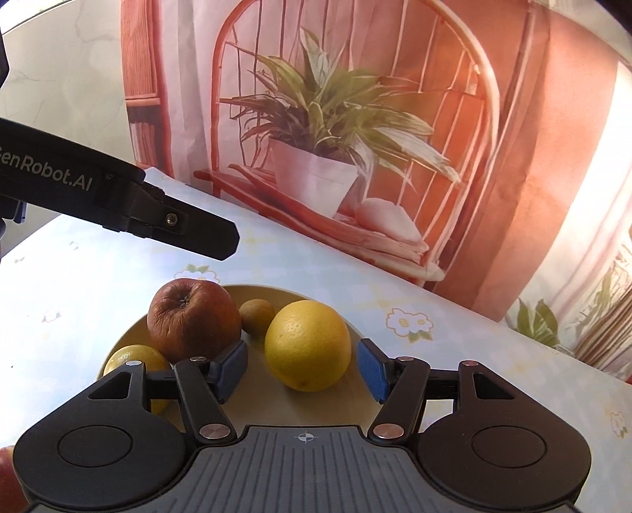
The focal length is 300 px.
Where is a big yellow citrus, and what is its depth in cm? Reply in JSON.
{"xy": [308, 345], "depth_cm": 16.3}
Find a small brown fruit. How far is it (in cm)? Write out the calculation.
Position in the image: (258, 312)
Edges: (246, 332), (263, 299)
Apparent size = √((263 − 246)² + (332 − 299)²) = 37 px
True size ≈ 2.7 cm
Distance from the camera = focal length × true size ÷ apparent size = 300 × 2.7 ÷ 37 = 21.9 cm
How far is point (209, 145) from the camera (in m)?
0.465
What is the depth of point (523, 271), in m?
0.294
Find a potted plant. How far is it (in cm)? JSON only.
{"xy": [316, 177], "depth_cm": 37.5}
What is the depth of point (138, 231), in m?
0.091
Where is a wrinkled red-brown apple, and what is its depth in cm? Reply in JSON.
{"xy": [194, 320], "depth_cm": 16.4}
